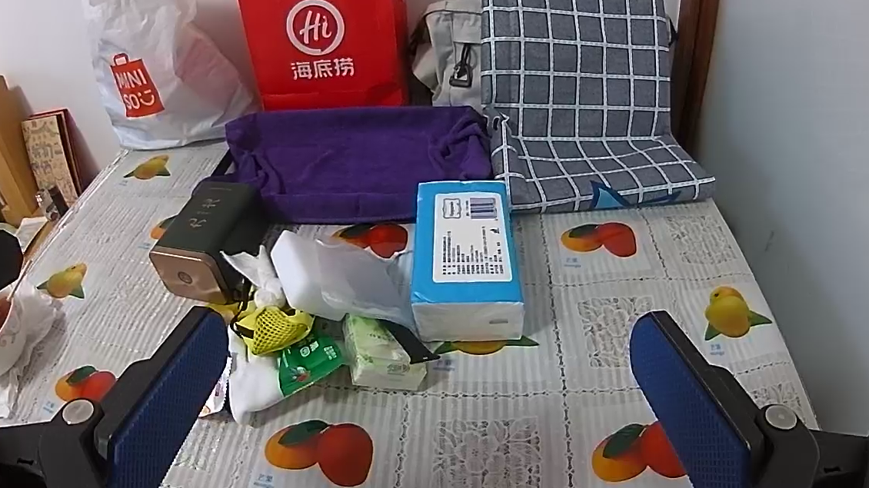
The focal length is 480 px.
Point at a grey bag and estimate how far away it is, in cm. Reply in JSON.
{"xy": [443, 43], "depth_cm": 66.2}
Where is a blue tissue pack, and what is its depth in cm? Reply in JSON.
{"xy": [464, 276], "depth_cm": 37.5}
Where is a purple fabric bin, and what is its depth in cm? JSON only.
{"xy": [332, 164], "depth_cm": 61.5}
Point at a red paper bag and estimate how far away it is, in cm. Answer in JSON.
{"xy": [324, 8], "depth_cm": 61.7}
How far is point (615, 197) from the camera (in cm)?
50.6
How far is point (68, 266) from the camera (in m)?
0.468
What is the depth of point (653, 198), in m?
0.510
